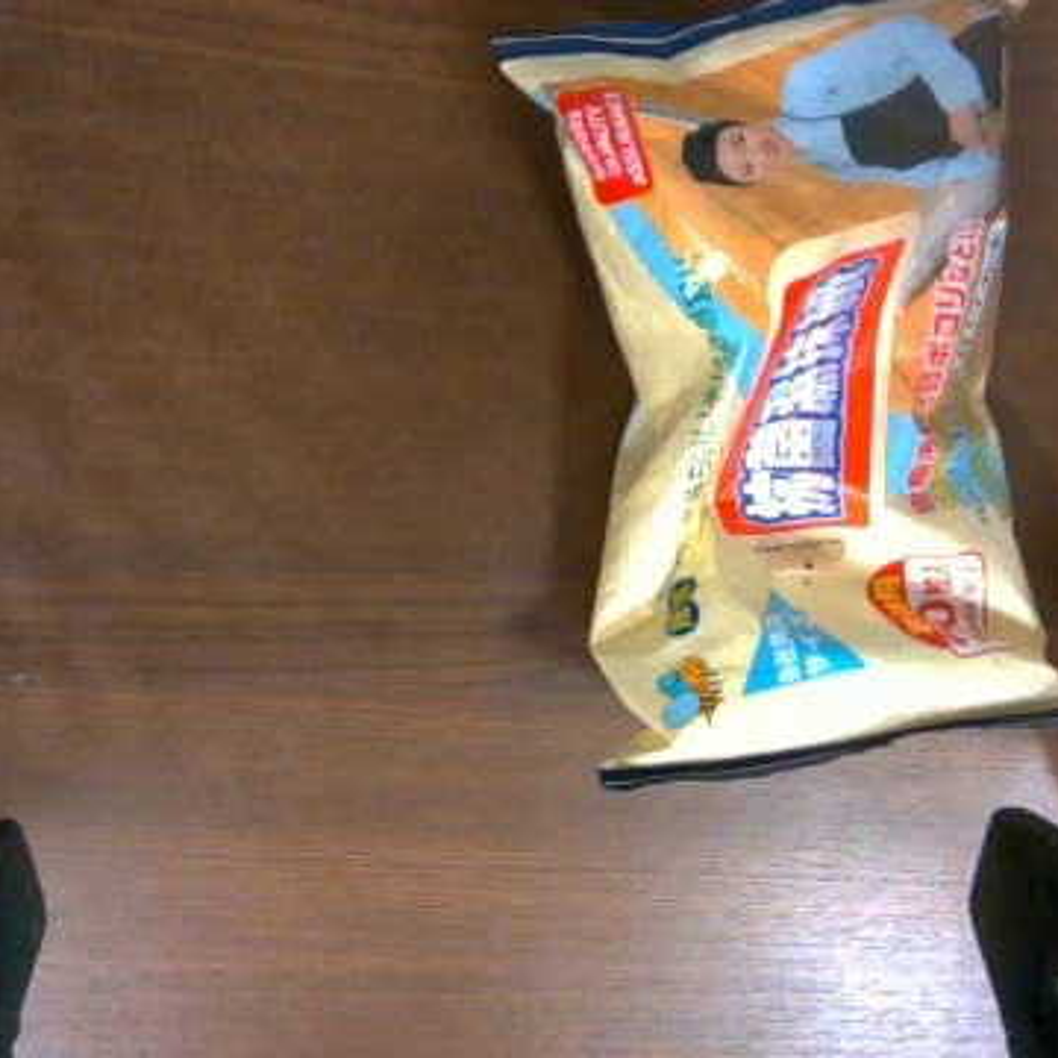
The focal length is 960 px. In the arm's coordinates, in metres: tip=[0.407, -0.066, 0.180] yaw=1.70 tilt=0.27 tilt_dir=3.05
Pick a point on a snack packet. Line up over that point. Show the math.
Snack packet: at (815, 627)
Where the gripper would land: (472, 521)
Error right in the picture ≈ 0.090 m
Error up in the picture ≈ -0.021 m
Picture right, in the arm's axes = (cos(yaw), sin(yaw)) = (cos(1.70), sin(1.70)) = (-0.129, 0.992)
Picture up, in the arm's axes = (-sin(yaw), cos(yaw)) = (-0.992, -0.129)
Move = error right × picture right + error up × picture up = 0.090 × (-0.129, 0.992) + (-0.021) × (-0.992, -0.129) = (0.009, 0.092) m
Goal = tip + move = (0.407, -0.066) + (0.009, 0.092) = (0.416, 0.026) m
Distance to move = √(0.009² + 0.092²) = 0.092 m
Already lined up (within 0.02 m)? 0.092 ≥ 0.02, so no
